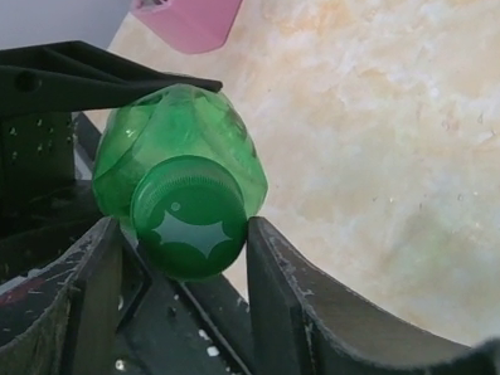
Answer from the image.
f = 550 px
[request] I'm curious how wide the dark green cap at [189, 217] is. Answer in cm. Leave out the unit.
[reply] 2.9
